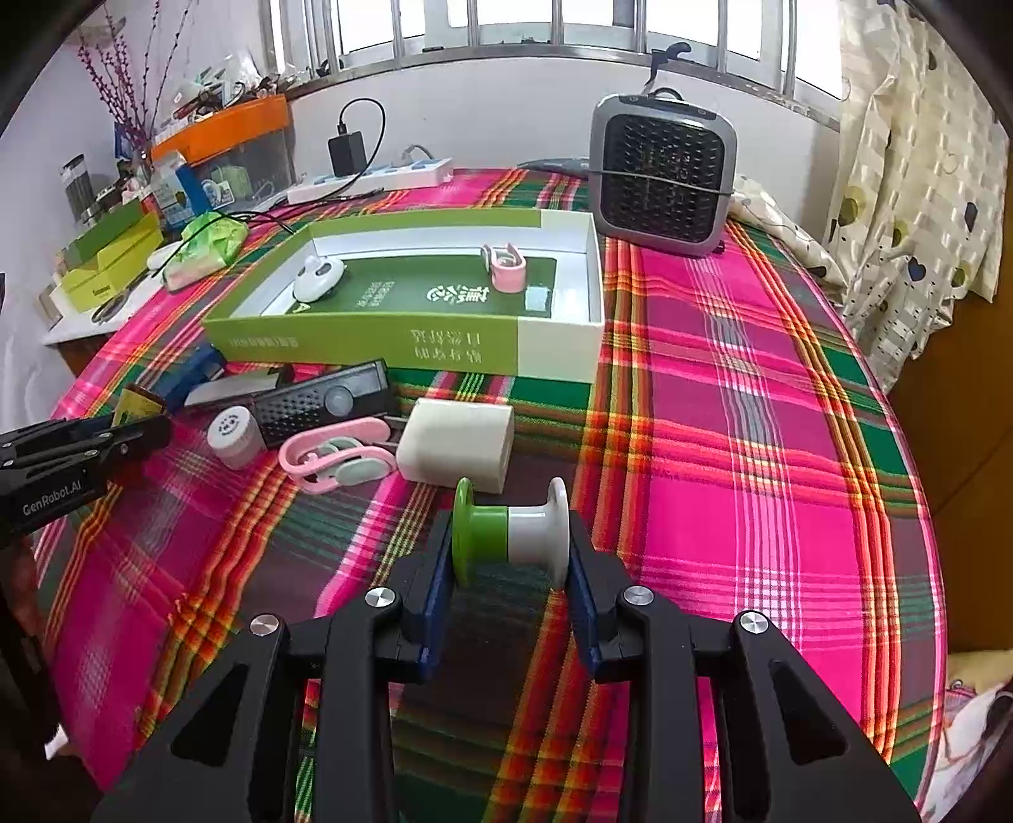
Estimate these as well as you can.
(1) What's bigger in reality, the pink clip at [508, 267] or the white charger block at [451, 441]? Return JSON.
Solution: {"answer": "white charger block"}
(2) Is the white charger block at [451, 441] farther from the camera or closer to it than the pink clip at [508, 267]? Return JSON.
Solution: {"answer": "closer"}
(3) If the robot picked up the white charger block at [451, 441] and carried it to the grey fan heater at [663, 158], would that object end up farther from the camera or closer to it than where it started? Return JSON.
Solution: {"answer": "farther"}
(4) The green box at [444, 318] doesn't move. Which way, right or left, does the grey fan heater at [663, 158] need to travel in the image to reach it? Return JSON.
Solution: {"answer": "left"}
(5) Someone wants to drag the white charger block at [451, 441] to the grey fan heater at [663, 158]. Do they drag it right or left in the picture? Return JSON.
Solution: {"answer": "right"}
